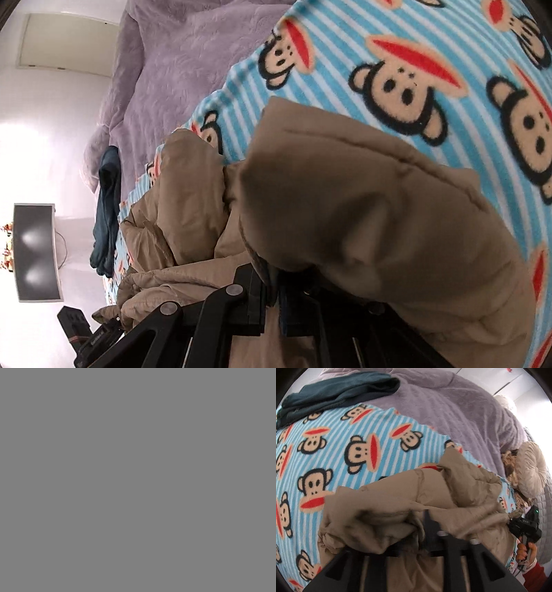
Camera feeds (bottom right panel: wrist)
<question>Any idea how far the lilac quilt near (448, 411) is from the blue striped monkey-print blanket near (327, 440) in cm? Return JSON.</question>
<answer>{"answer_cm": 47.0}</answer>
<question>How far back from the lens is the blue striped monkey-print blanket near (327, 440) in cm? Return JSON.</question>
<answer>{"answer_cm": 14.5}</answer>
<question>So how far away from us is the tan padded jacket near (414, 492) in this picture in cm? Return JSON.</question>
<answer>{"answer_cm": 16.3}</answer>
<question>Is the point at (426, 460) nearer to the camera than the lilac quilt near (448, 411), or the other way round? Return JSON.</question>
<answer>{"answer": "point at (426, 460)"}</answer>
